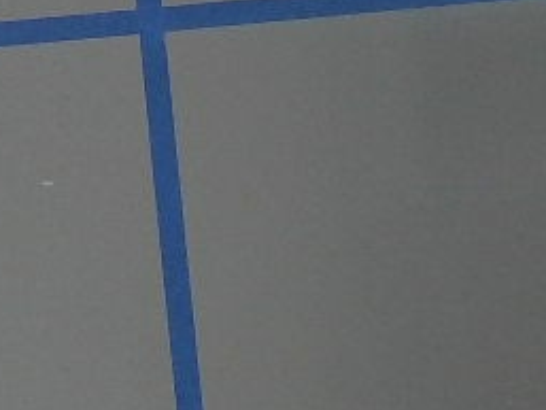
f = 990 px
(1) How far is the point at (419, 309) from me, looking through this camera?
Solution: Roughly 38.7 cm
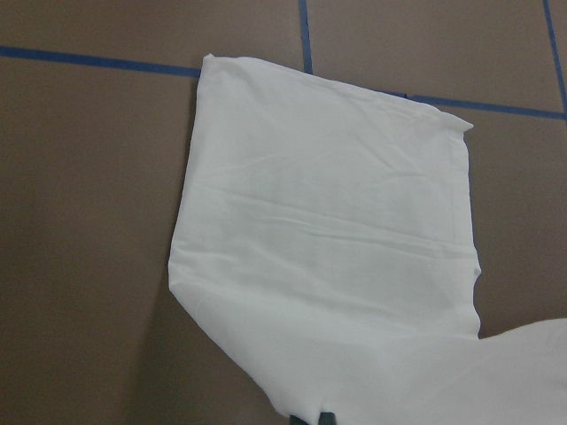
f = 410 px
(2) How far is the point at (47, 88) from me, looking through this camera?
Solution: Roughly 38.3 cm
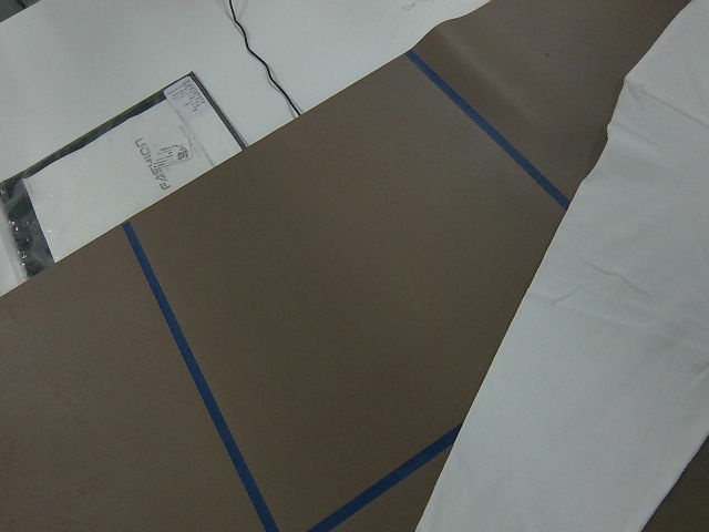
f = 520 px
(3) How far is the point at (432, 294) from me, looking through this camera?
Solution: Roughly 50.2 cm
